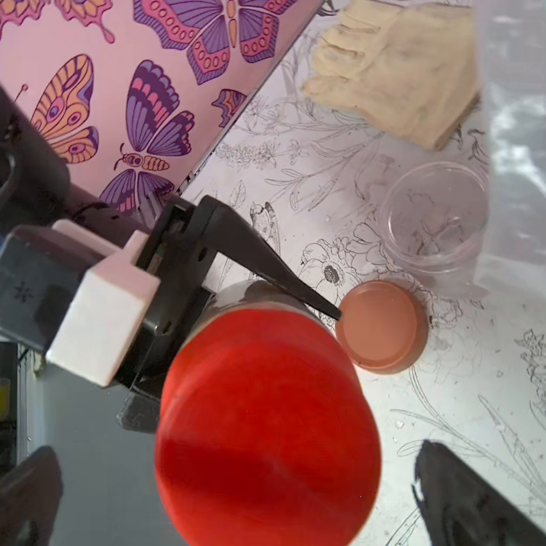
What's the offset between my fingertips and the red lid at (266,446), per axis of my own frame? Right by 0.3 inches, up by 0.3 inches and forward by 0.0 inches.
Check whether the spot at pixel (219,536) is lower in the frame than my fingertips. Yes.
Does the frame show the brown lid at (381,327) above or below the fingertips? Above.
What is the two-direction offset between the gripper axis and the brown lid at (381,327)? Right by 5.3 inches and down by 4.7 inches.
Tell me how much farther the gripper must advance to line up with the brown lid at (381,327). 8.7 inches.
